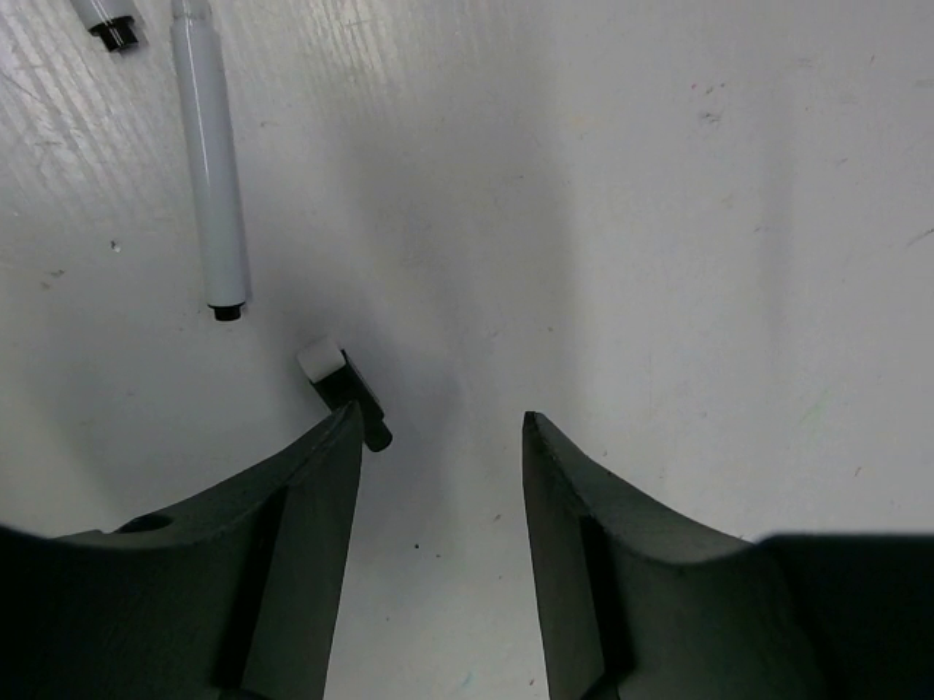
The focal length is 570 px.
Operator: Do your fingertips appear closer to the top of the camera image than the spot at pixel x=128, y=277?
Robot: No.
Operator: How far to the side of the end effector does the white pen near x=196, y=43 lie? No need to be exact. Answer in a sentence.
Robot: I need to move sideways to line up with the white pen near x=196, y=43, and the move is 0.06 m left.
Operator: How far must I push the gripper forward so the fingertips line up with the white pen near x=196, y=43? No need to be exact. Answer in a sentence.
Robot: The approach-axis offset between the TCP and the white pen near x=196, y=43 is 0.06 m.
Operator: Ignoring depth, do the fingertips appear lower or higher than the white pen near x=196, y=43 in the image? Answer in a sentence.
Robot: In the image, the fingertips appear lower than the white pen near x=196, y=43.
